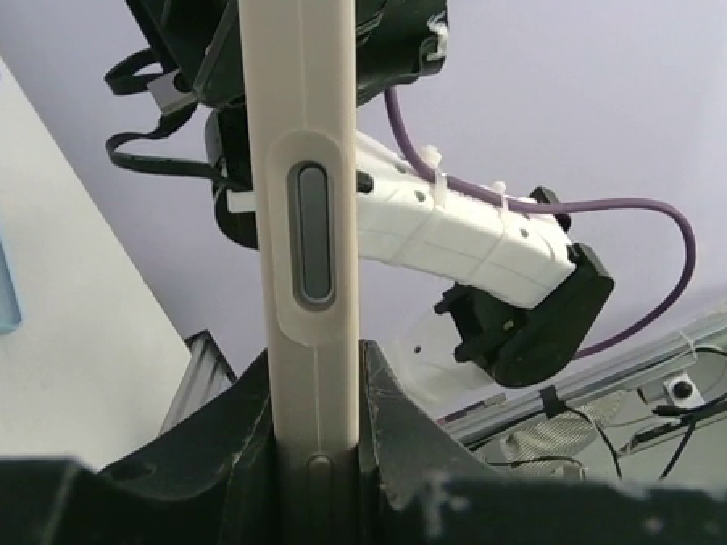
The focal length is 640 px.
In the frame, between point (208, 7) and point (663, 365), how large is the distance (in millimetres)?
840

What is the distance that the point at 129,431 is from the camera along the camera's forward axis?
0.606 m

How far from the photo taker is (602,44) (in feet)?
2.533

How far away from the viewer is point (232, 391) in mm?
106

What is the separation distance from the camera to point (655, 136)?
32.10 inches

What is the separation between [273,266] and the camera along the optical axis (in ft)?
0.251

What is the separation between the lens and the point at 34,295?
0.553m

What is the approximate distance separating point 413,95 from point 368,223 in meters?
0.460

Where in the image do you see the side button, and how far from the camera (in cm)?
(315, 237), 7.5 cm

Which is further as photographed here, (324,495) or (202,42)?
(202,42)

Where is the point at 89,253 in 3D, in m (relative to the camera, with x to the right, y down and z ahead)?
(-0.296, -0.020, 0.675)

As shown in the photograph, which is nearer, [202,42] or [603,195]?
[202,42]

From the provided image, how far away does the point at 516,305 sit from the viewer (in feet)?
1.491

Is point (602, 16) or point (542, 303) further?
point (602, 16)

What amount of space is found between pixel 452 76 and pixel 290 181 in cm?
74.7

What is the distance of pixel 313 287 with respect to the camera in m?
0.077

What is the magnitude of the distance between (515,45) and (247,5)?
2.519 feet

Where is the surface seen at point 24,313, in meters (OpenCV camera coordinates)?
(-0.289, 0.035, 0.531)
